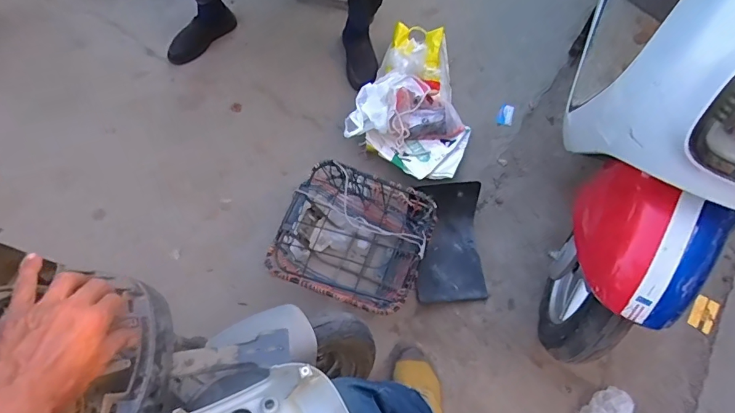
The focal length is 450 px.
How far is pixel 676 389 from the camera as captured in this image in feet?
3.359

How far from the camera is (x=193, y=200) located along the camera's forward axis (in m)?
1.152

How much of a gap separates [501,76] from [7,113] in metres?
1.416

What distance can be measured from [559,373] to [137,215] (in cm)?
110.4

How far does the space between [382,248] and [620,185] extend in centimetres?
54.0

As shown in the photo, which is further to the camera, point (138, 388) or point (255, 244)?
point (255, 244)

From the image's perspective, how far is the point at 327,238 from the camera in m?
1.116

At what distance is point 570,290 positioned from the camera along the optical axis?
968 millimetres

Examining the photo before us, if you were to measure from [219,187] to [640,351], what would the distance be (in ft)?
3.591

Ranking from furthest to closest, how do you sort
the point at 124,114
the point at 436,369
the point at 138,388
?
1. the point at 124,114
2. the point at 436,369
3. the point at 138,388

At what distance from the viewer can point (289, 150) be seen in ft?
3.983

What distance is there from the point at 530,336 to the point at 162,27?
4.454 ft

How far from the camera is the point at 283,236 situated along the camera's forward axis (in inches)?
39.28

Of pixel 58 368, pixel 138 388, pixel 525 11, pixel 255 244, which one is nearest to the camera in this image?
pixel 58 368

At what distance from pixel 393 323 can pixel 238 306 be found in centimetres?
37.1

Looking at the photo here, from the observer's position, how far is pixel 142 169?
3.948 ft

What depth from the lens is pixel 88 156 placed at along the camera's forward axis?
1.226 meters

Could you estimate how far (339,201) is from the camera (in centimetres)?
110.5

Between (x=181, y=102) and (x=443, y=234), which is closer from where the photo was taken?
(x=443, y=234)

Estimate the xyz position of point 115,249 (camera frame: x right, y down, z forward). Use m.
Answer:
(-0.631, 0.107, 1.122)

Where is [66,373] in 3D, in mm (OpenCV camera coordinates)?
(-271, 150, 403)

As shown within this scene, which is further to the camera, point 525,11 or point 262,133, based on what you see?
point 525,11

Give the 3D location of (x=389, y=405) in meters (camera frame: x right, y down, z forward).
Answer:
(0.029, 0.267, 0.600)
